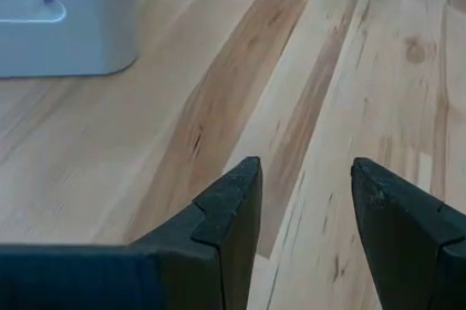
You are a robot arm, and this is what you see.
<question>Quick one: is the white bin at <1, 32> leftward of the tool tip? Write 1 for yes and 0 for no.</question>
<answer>1</answer>
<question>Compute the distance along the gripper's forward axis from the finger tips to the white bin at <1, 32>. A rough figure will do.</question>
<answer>10 centimeters.</answer>
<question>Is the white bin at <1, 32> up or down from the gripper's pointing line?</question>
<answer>Up.</answer>
